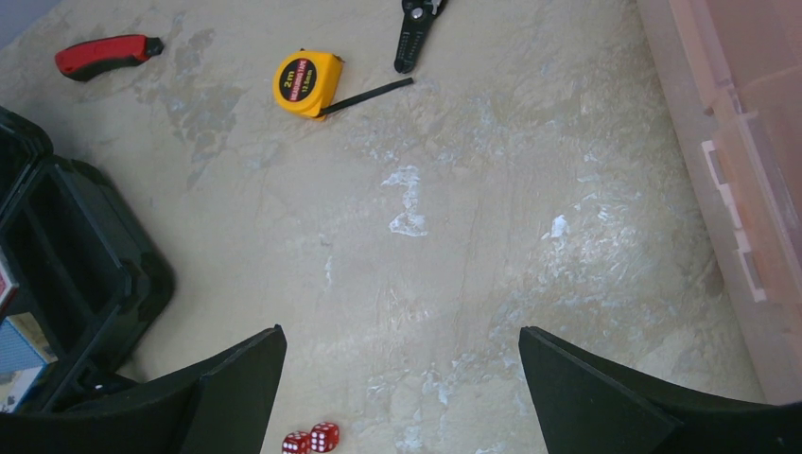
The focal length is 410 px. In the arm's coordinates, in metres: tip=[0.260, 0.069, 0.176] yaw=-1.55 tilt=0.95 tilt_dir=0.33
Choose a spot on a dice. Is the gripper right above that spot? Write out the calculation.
Dice: at (324, 432)
Spot straight below the gripper: (494, 312)
Offset right in the image ≈ -0.139 m
Offset up in the image ≈ -0.096 m
Image right, in the arm's axes = (cos(yaw), sin(yaw)) = (cos(-1.55), sin(-1.55)) = (0.021, -1.000)
Image up, in the arm's axes = (-sin(yaw), cos(yaw)) = (1.000, 0.021)
Move = offset right × image right + offset up × image up = -0.139 × (0.021, -1.000) + (-0.096) × (1.000, 0.021) = (-0.099, 0.137) m
Goal = tip + move = (0.260, 0.069) + (-0.099, 0.137) = (0.161, 0.206) m
Length of the move = √((-0.099)² + 0.137²) = 0.169 m
Lined up (within 0.02 m)? 0.169 ≥ 0.02, so no
